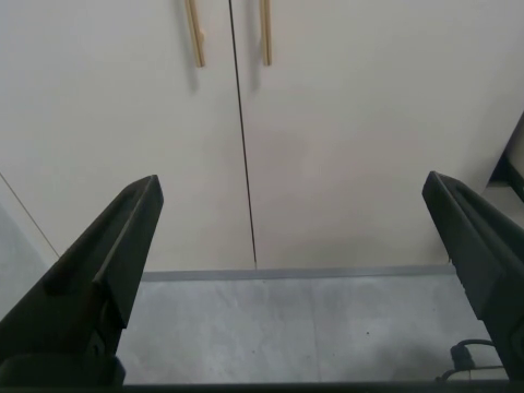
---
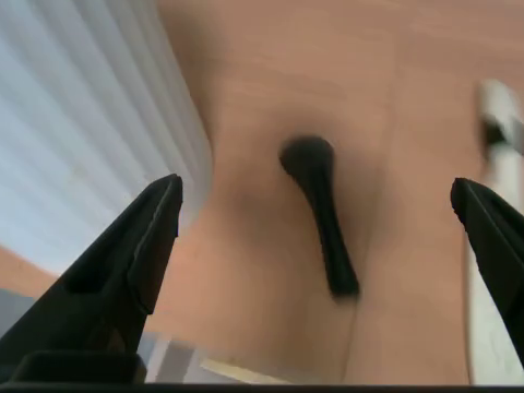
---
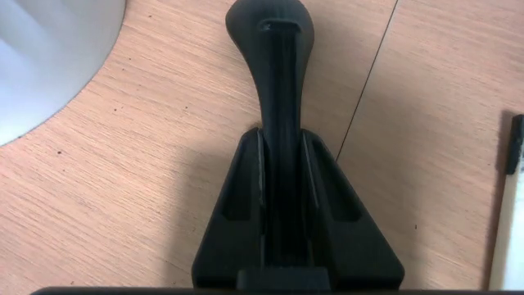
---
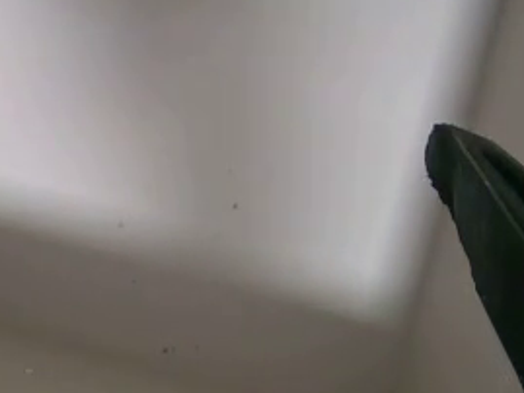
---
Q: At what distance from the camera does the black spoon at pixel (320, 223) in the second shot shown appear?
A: 0.267 meters.
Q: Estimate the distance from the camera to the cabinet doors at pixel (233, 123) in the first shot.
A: 0.490 meters.
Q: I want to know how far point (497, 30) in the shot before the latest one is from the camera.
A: 0.161 meters.
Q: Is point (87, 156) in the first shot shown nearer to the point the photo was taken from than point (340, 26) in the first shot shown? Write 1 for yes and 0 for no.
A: 0
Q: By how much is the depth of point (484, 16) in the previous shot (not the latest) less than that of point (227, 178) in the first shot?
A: 0.391 meters.
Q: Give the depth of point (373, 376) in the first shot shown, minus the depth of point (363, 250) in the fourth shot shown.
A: 0.282 meters.
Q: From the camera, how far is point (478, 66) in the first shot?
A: 0.437 meters.
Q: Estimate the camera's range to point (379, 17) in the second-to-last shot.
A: 0.170 meters.
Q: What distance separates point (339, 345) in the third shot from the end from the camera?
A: 0.234 meters.
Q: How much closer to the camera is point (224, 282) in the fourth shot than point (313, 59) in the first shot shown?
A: 0.059 meters.
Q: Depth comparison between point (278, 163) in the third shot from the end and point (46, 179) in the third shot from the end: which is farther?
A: Point (278, 163) in the third shot from the end.
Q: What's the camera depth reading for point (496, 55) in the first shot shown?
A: 0.428 meters.
